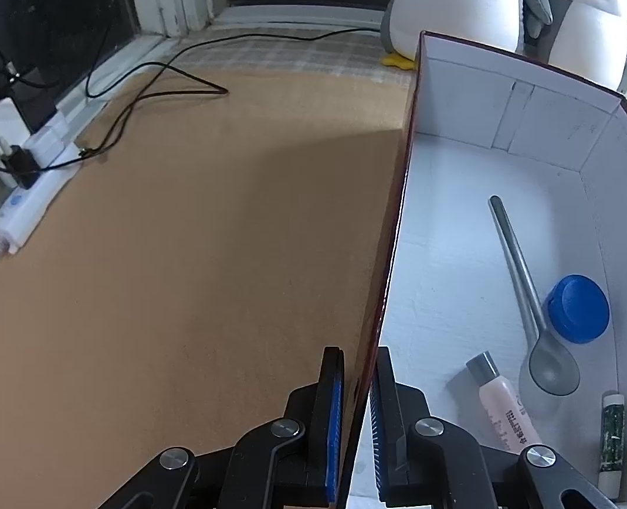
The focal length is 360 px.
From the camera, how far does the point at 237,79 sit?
0.386 m

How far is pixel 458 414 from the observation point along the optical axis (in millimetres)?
178

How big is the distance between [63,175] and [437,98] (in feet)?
1.209

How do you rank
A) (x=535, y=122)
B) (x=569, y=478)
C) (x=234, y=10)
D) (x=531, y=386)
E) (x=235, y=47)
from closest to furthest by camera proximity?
(x=569, y=478) < (x=531, y=386) < (x=535, y=122) < (x=235, y=47) < (x=234, y=10)

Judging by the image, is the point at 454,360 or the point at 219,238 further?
the point at 219,238

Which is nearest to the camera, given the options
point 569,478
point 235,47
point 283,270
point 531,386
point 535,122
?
point 569,478

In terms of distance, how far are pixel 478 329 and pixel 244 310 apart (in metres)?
0.148

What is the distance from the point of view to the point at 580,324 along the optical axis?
18.5cm

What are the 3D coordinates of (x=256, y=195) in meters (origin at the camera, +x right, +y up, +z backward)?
(-0.045, 0.045, -0.276)

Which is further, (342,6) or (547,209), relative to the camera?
(342,6)

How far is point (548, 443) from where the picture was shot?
16.0 centimetres

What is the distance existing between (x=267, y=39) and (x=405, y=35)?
0.205 meters

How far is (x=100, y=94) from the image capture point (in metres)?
0.375

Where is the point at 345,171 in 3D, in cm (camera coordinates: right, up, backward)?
(2.5, 6.7, -28.7)

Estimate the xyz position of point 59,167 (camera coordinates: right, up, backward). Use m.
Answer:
(-0.261, 0.088, -0.293)

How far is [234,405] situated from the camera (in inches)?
7.51

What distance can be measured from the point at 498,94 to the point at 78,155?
408 millimetres

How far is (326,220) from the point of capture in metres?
0.260

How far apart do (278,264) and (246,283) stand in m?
0.026

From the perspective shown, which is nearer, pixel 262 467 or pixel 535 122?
pixel 262 467

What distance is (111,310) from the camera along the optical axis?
0.748ft

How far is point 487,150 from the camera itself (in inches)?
11.71

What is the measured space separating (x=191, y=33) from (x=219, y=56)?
139mm
